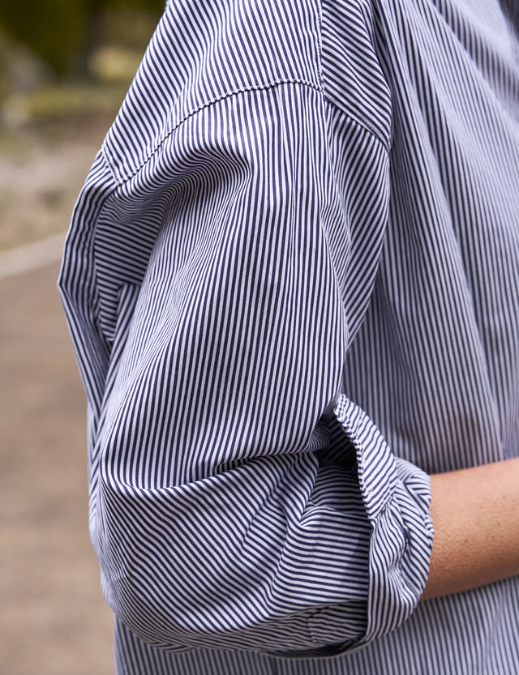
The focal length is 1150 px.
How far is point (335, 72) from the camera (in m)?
0.649
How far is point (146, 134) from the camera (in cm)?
66.7
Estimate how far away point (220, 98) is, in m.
0.635
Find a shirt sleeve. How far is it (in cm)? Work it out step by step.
Pixel: (243, 384)
Opposite edges: (223, 100), (263, 647)
Span in pixels = sqrt((263 - 223)**2 + (647 - 100)**2) = 548 px
Physical span ~ 31.0 cm
Depth = focal length * physical span / span in pixels = 1150 * 31.0 / 548 = 65.1 cm
